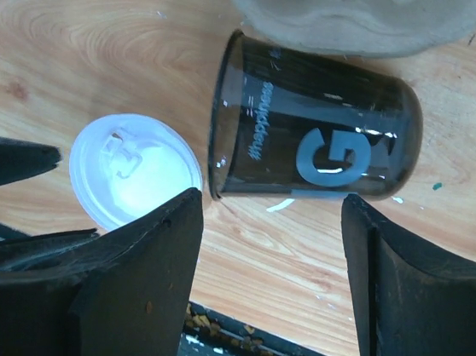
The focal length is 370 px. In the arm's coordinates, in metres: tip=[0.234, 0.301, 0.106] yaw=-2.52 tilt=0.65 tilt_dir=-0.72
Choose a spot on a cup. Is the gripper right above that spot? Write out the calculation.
Cup: pixel (315, 135)
Going straight down, the gripper lands at: (278, 184)
Offset right in the image: about 0.016 m
Offset up in the image: about 0.023 m
Image right, in the arm's axes = (cos(yaw), sin(yaw)) = (cos(-2.52), sin(-2.52)) = (-0.813, -0.582)
Image up, in the arm's axes = (-sin(yaw), cos(yaw)) = (0.582, -0.813)
Move = offset right * image right + offset up * image up = 0.016 * (-0.813, -0.582) + 0.023 * (0.582, -0.813) = (0.000, -0.028) m
Target = tip + move = (0.234, 0.301) + (0.000, -0.028) = (0.234, 0.273) m
Distance to move = sqrt(0.000^2 + (-0.028)^2) = 0.028 m
Lined up (within 0.02 m)? 0.028 >= 0.02, so no
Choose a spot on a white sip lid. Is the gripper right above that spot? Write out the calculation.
White sip lid: pixel (134, 167)
Going straight down, the gripper lands at: (278, 184)
Offset right in the image: about -0.119 m
Offset up in the image: about -0.018 m (as if seen from straight overhead; perspective puts the point's pixel above the landing spot)
Image right, in the arm's axes = (cos(yaw), sin(yaw)) = (cos(-2.52), sin(-2.52)) = (-0.813, -0.582)
Image up, in the arm's axes = (-sin(yaw), cos(yaw)) = (0.582, -0.813)
Move = offset right * image right + offset up * image up = -0.119 * (-0.813, -0.582) + (-0.018) * (0.582, -0.813) = (0.086, 0.084) m
Target = tip + move = (0.234, 0.301) + (0.086, 0.084) = (0.320, 0.385) m
Distance to move = sqrt(0.086^2 + 0.084^2) = 0.120 m
Lined up (within 0.02 m)? 0.120 >= 0.02, so no
